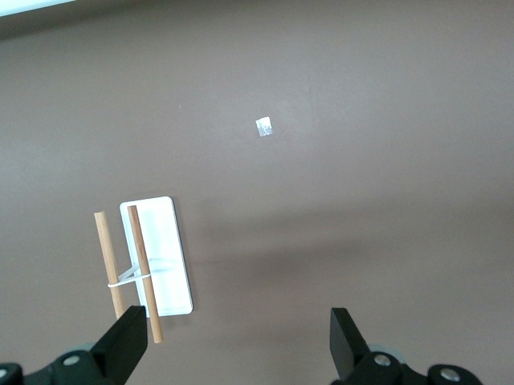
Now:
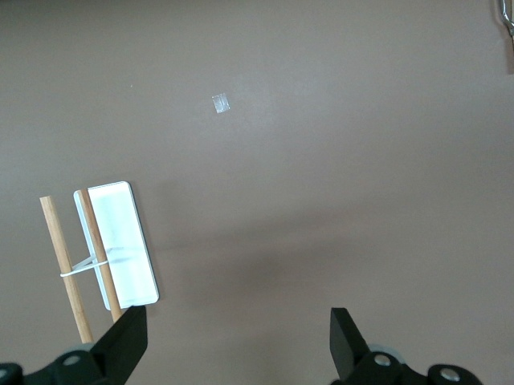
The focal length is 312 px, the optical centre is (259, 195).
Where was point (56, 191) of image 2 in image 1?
[105, 201]
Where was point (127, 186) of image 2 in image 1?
[170, 201]
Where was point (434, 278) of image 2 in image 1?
[471, 313]
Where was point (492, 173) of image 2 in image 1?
out of view
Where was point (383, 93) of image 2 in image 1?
[428, 123]
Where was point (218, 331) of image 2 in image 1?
[247, 345]
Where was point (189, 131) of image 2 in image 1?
[231, 152]
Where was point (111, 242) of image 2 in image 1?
[152, 253]
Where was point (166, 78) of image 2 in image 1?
[213, 100]
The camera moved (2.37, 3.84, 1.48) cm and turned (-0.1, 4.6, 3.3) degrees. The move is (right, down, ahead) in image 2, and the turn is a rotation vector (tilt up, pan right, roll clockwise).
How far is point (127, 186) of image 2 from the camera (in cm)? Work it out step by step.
Match in image 1: (170, 201)
Lens distortion: small
Without the rotation = (170, 201) rotated by (0.1, -4.6, -3.3) degrees = (143, 207)
Shift in y = 207 - 186 = 21 px
Pixels from centre = 207 - 195 = 12 px
Depth = (focal length * move down - pixels from centre * move ahead) / shift = (312 * 3.84 - 12 * 1.48) / 21 = (1198.08 - 17.76) / 21 = 1180.32 / 21 = 56.2 cm
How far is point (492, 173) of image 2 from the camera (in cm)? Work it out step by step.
Match in image 1: out of view, so can't triangulate
Depth: about 55.2 cm
